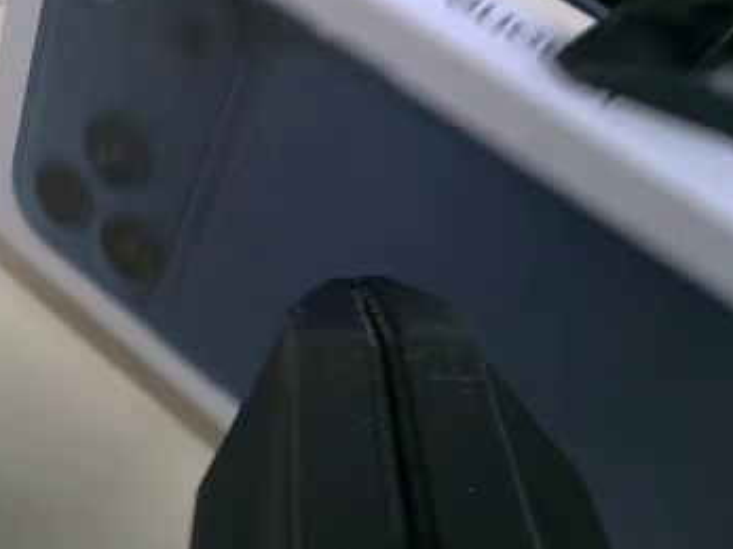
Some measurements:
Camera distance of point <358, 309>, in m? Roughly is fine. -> It's about 0.08 m away.
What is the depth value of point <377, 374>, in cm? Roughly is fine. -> Around 7 cm.
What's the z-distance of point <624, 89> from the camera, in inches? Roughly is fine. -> 5 in or so.
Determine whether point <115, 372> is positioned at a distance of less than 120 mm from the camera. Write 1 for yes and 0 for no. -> 0
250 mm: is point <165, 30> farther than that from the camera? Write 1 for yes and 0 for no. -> 0
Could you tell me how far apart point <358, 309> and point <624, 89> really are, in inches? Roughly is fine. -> Around 2 in, point to point.
